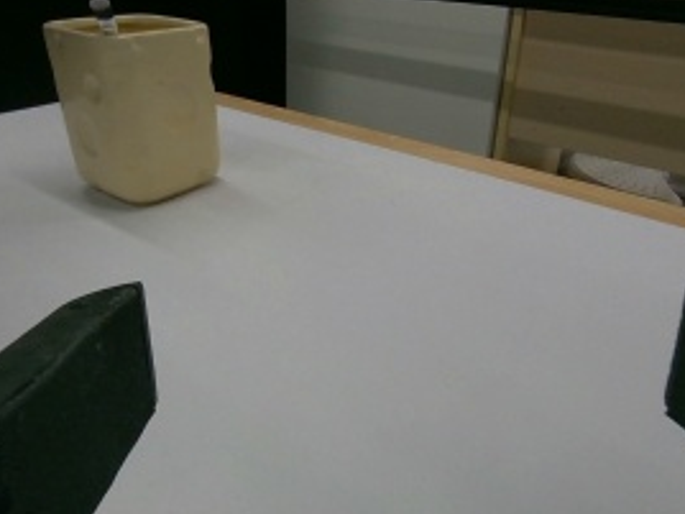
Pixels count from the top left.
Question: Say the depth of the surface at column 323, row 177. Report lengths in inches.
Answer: 17.1

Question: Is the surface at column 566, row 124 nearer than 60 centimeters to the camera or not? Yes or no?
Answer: no

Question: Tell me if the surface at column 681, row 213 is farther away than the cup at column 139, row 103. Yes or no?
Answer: yes

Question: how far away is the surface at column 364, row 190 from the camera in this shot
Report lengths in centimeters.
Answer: 41.1

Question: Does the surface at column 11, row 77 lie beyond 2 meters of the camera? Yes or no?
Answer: no

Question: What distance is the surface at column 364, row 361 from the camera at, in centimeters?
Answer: 24.1

